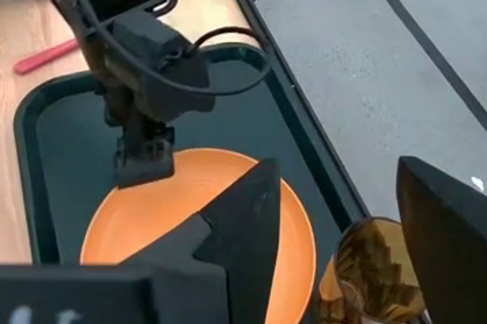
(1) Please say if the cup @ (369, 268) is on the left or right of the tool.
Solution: Right
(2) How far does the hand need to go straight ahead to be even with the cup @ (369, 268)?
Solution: ~0.277m
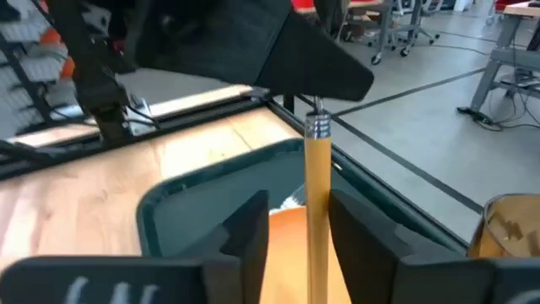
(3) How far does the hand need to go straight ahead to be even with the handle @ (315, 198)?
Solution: ~0.006m
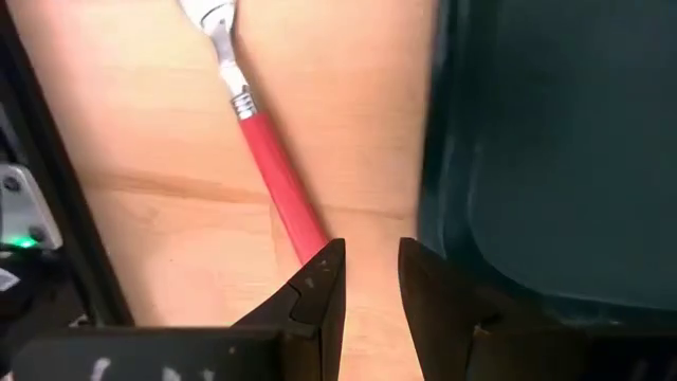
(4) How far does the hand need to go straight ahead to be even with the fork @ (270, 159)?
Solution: ~0.047m
